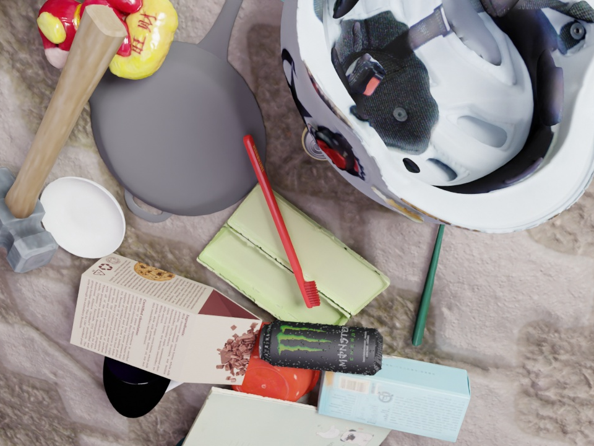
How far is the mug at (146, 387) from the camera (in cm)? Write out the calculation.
Edge pixels: (105, 358), (180, 384)
Physical size: about 10.4 cm
Size in the image = sqrt((180 - 105)^2 + (384 - 358)^2) = 79 px
Focal length: about 570 px
Distance = focal length * physical size / size in the image = 570 * 10.4 / 79 = 75.0 cm
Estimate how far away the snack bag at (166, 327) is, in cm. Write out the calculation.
Edge pixels: (78, 293), (251, 354)
Physical size: about 21.9 cm
Size in the image = sqrt((251 - 78)^2 + (354 - 293)^2) = 183 px
Distance = focal length * physical size / size in the image = 570 * 21.9 / 183 = 68.2 cm
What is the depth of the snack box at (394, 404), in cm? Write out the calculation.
Edge pixels: (321, 377), (467, 407)
Physical size: about 18.0 cm
Size in the image = sqrt((467 - 321)^2 + (407 - 377)^2) = 149 px
Distance = focal length * physical size / size in the image = 570 * 18.0 / 149 = 68.9 cm
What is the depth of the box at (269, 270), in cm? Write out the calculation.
Edge pixels: (227, 220), (355, 315)
Physical size: about 18.2 cm
Size in the image = sqrt((355 - 227)^2 + (315 - 220)^2) = 159 px
Distance = focal length * physical size / size in the image = 570 * 18.2 / 159 = 65.2 cm
